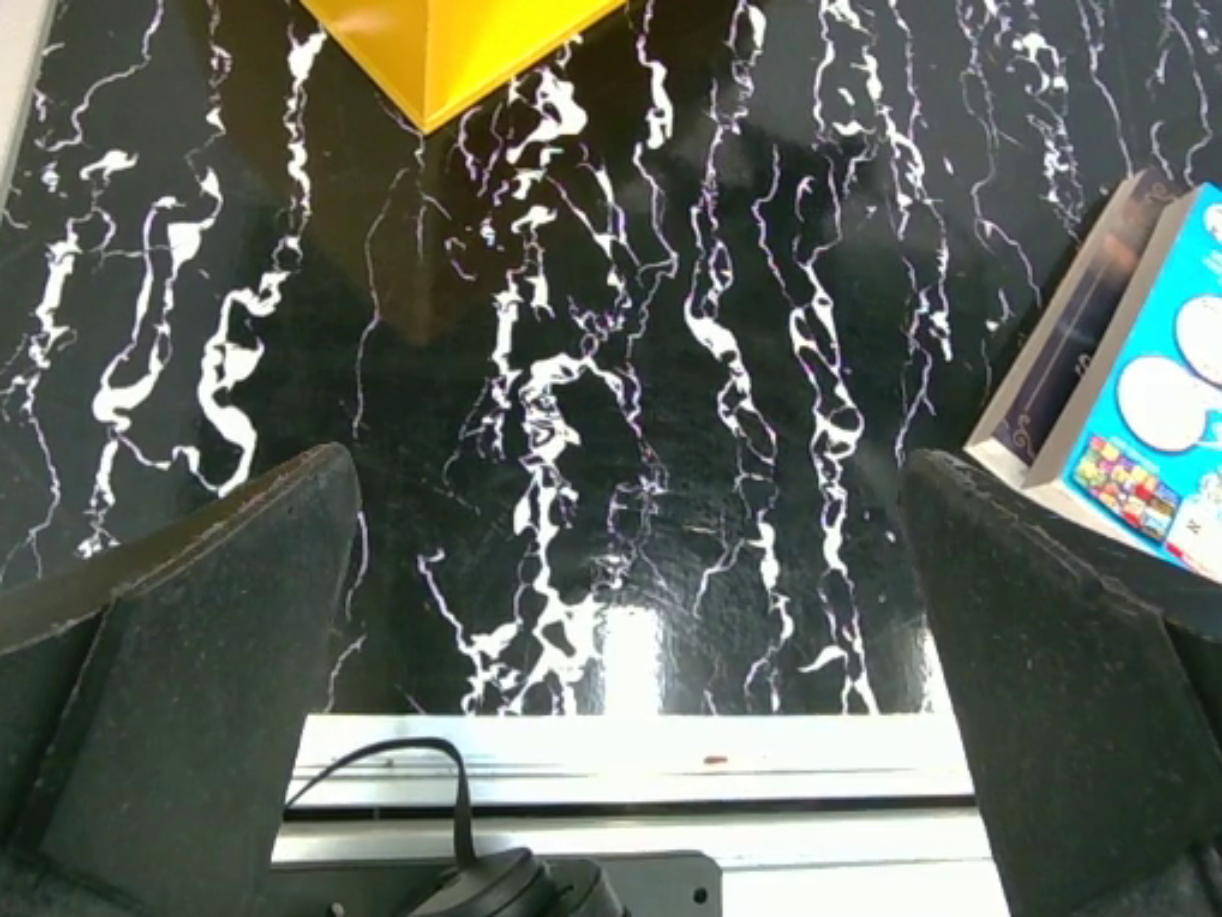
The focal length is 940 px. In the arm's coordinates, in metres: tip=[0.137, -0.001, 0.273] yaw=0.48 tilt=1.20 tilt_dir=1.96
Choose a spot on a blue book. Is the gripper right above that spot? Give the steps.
Blue book: at (1208, 440)
Spot straight below the gripper: (499, 595)
Gap right in the image ≈ 0.318 m
Gap up in the image ≈ 0.074 m
Image right, in the arm's axes = (cos(yaw), sin(yaw)) = (cos(0.48), sin(0.48)) = (0.887, 0.462)
Image up, in the arm's axes = (-sin(yaw), cos(yaw)) = (-0.462, 0.887)
Move = gap right · image right + gap up · image up = 0.318 · (0.887, 0.462) + 0.074 · (-0.462, 0.887) = (0.248, 0.213) m
Target = tip + move = (0.137, -0.001) + (0.248, 0.213) = (0.385, 0.212) m
Distance to move = √(0.248² + 0.213²) = 0.327 m
Lined up (within 0.02 m)? 0.327 ≥ 0.02, so no
